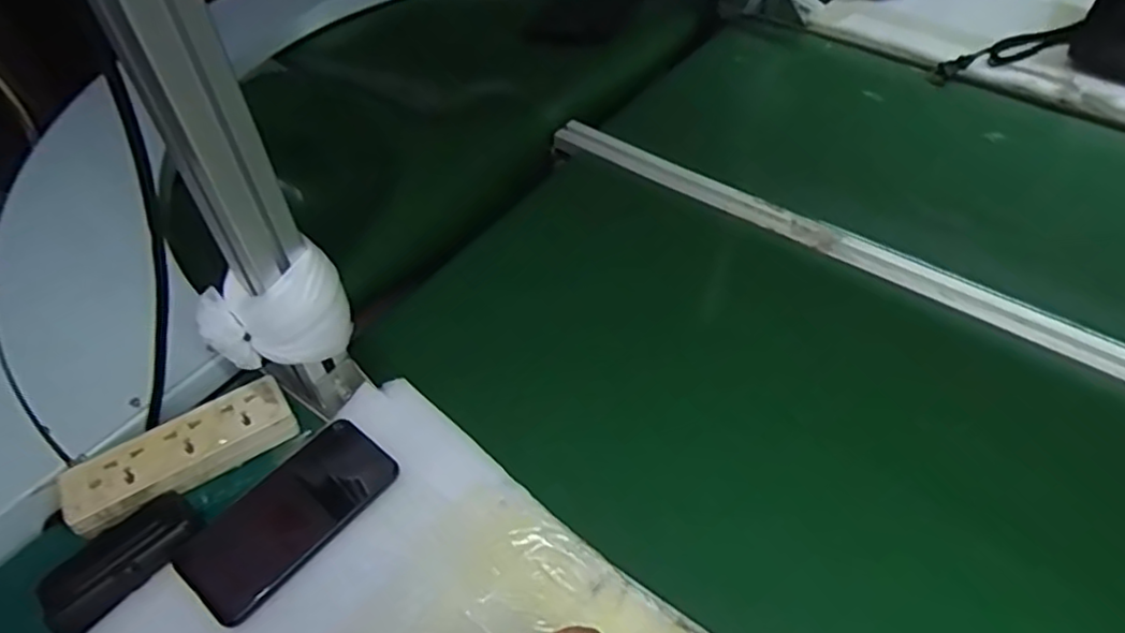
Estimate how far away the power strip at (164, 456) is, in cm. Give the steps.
Edges: (62, 511), (288, 402)
True span ~ 20.1 cm
Apparent span = sqrt((288 - 62)**2 + (511 - 402)**2) = 251 px
Focal length ~ 700 px
Distance = focal length * true span / apparent span = 700 * 20.1 / 251 = 56.1 cm
